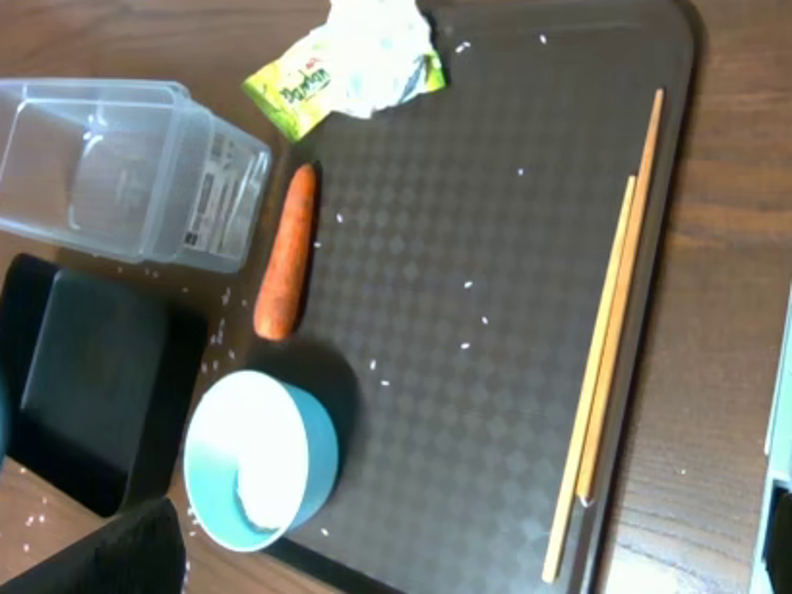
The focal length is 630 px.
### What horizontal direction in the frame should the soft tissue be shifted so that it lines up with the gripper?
right

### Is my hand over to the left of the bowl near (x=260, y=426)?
No

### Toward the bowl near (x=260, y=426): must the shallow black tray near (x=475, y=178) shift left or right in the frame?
left

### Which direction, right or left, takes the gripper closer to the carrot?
left

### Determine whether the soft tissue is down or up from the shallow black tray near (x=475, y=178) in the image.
up

